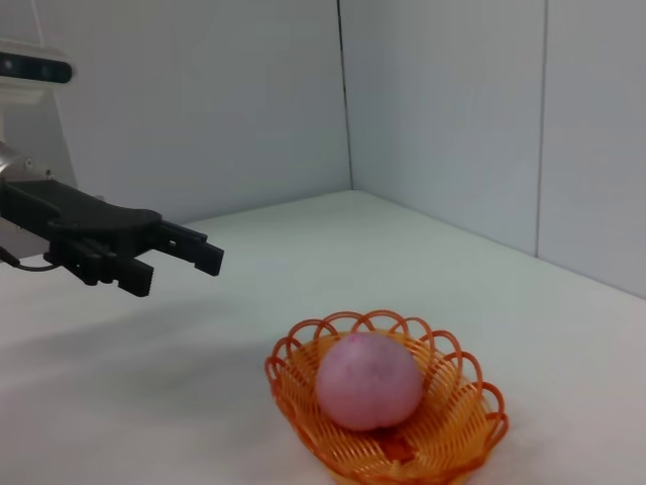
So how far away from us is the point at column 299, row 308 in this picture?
Approx. 56.6 cm
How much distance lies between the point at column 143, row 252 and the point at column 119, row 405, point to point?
Approx. 11.7 cm
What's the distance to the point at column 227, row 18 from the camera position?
Approx. 81.9 cm
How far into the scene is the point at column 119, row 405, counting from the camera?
Approx. 44.1 cm
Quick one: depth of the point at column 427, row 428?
Approx. 37.2 cm
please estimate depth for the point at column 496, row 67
Approx. 62.4 cm
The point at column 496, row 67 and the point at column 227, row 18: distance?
Approx. 38.1 cm
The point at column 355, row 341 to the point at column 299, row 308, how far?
Approx. 19.6 cm
